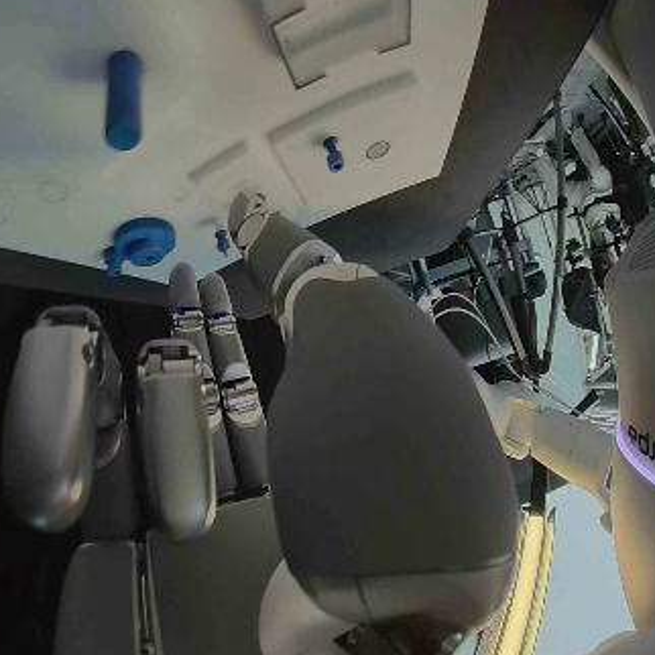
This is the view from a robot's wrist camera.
(1) Tell me the distance from the viewpoint to the small peg located at <334, 153>. (Unit: mm)
Solution: 191 mm
(2) How far into the scene is the gear located at <141, 241>, counting from the camera, in mm?
Solution: 208 mm
(3) what is distance of the spot at <236, 165> to the camera
(Unit: mm)
Solution: 191 mm
(4) More than 200 mm between the camera and the cylinder located at <121, 96>?
Solution: no
(5) Can you tell me whether the spot at <121, 304> or the spot at <100, 263> is closer to the camera?
Solution: the spot at <100, 263>
(6) What depth would a depth sensor at the camera report for the spot at <259, 57>, in mm?
Solution: 119 mm
